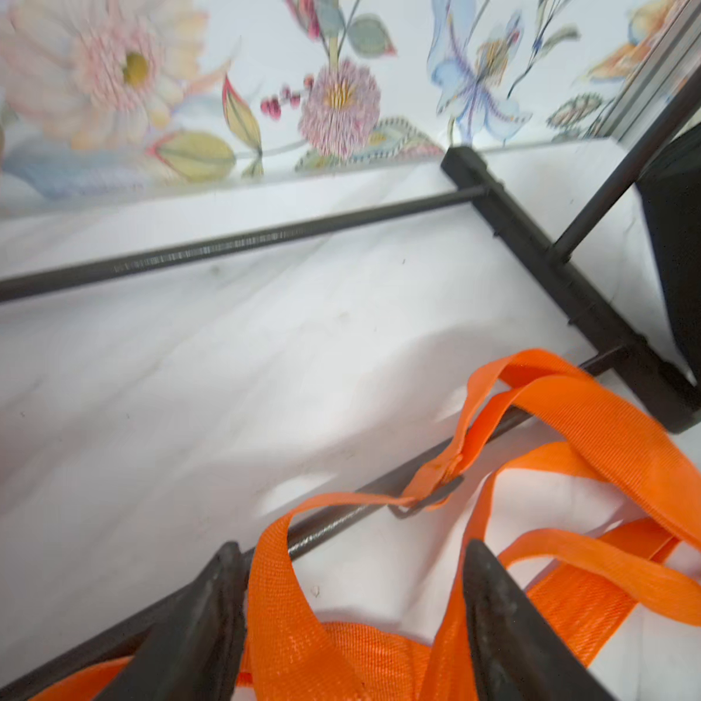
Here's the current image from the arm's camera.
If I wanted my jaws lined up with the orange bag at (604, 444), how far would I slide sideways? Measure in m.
Right by 0.143 metres.
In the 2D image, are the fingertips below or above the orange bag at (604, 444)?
Below.
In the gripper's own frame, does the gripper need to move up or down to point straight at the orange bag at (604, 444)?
Down.
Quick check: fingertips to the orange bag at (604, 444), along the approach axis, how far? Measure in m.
0.114 metres.
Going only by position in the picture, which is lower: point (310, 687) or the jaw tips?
Point (310, 687).
